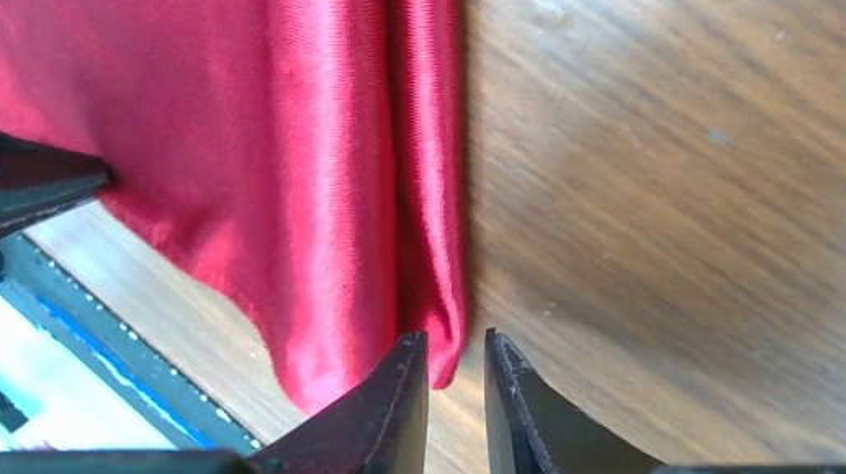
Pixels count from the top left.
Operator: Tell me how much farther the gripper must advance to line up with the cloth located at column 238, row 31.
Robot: Close to 6.1 centimeters.
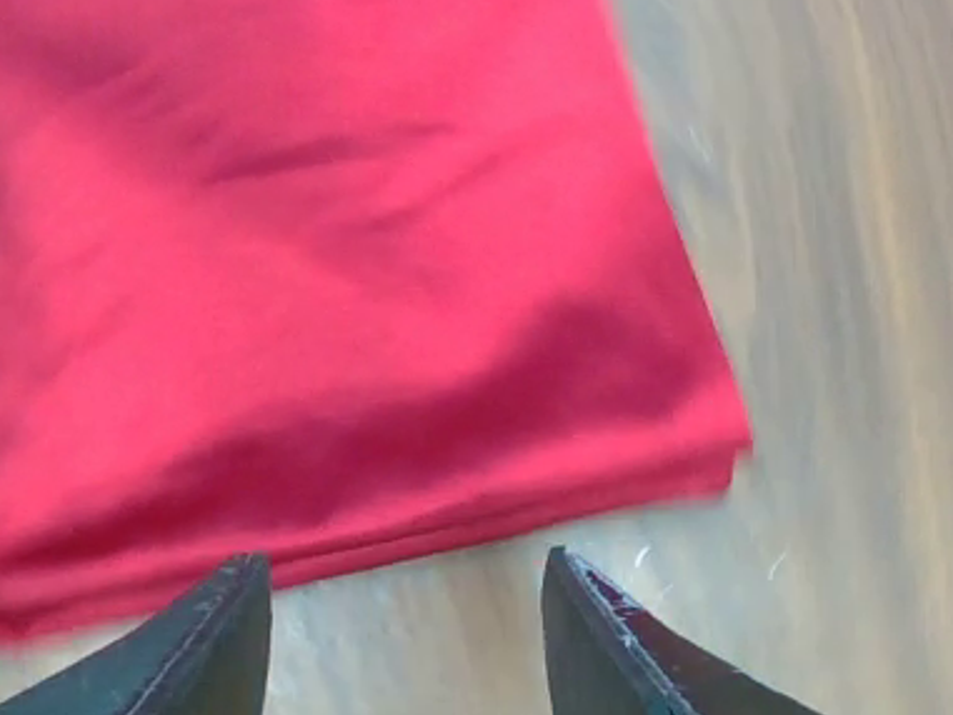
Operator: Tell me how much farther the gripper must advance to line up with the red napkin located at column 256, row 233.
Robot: Close to 15.1 centimeters.
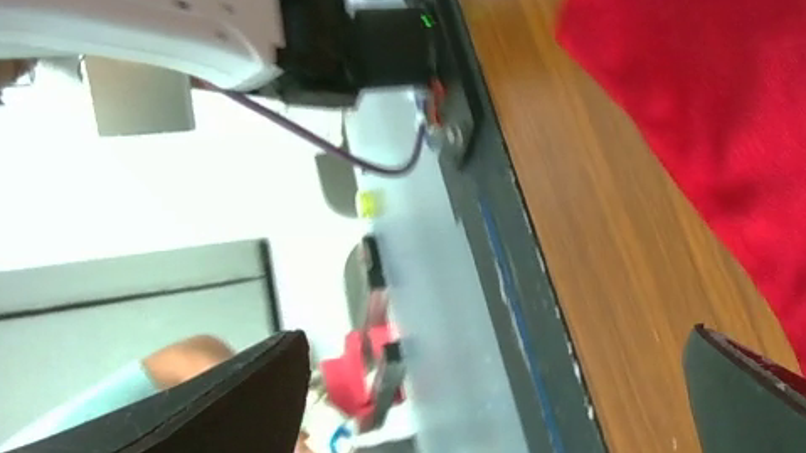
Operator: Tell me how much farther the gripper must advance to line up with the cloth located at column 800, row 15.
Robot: Close to 9.4 centimeters.
